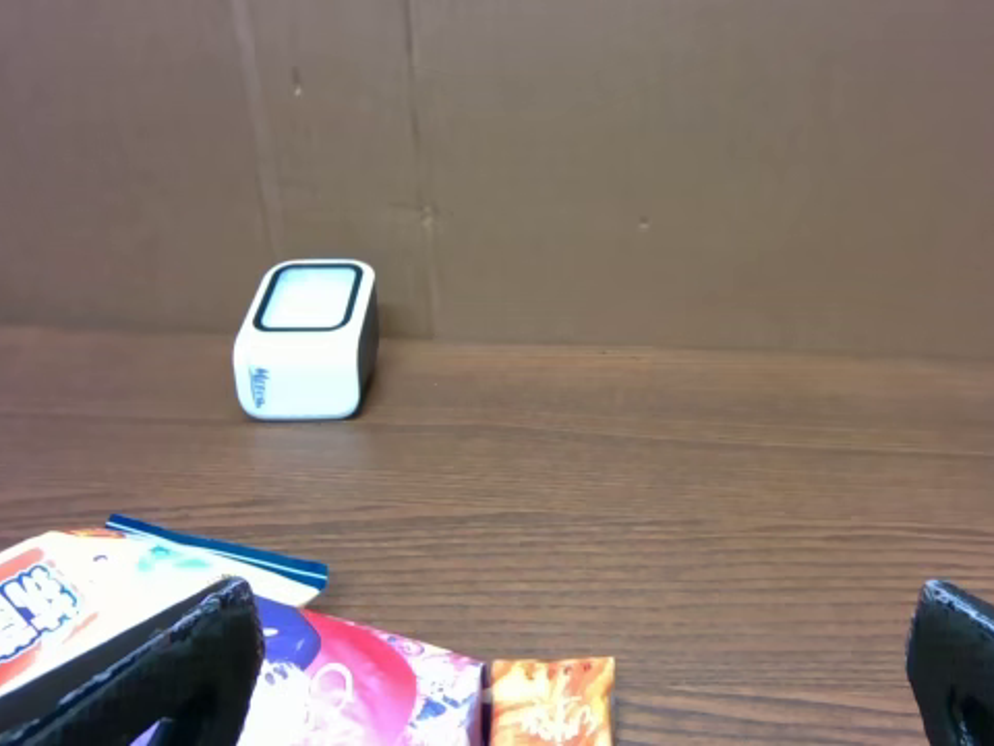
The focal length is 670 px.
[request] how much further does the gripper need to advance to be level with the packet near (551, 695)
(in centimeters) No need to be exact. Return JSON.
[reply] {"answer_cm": 11}
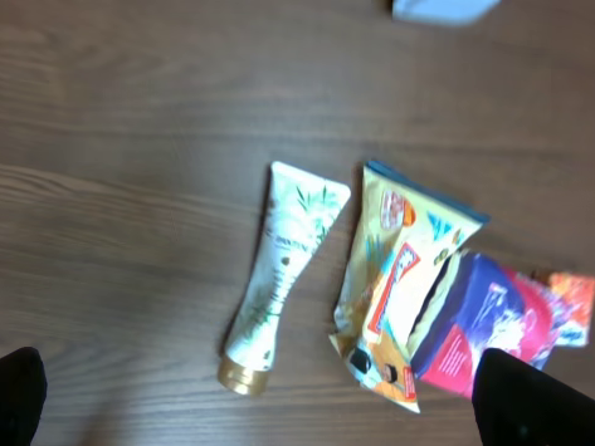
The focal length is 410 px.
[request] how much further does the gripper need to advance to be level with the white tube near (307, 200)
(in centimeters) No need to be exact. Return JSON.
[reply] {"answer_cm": 28}
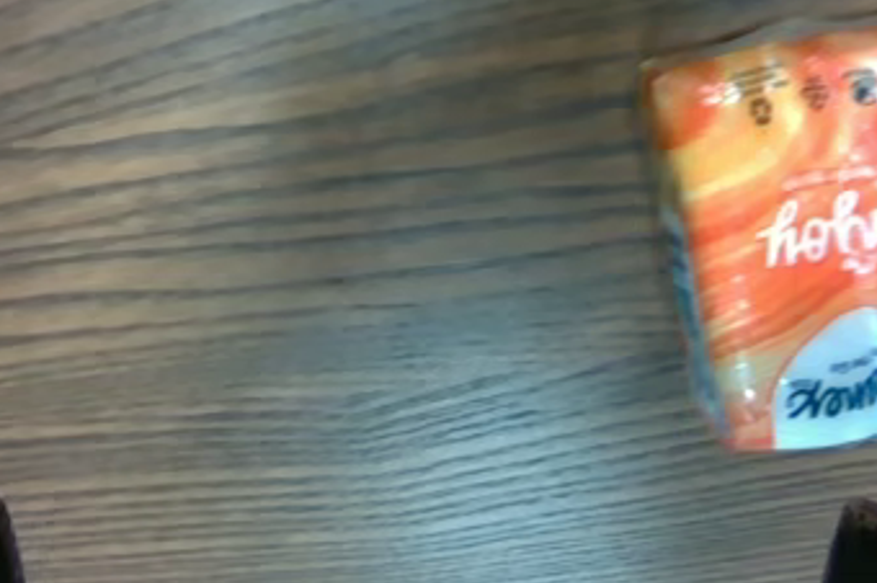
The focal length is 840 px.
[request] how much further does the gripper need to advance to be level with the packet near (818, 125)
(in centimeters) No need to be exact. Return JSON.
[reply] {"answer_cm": 6}
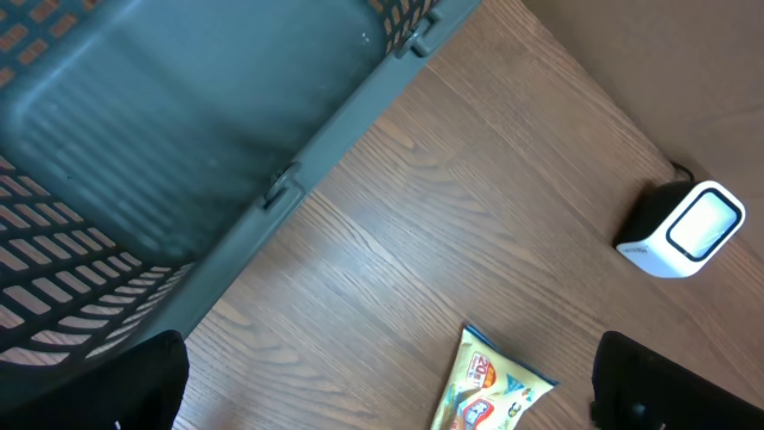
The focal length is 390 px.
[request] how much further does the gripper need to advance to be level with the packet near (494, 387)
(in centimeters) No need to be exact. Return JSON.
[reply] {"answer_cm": 26}
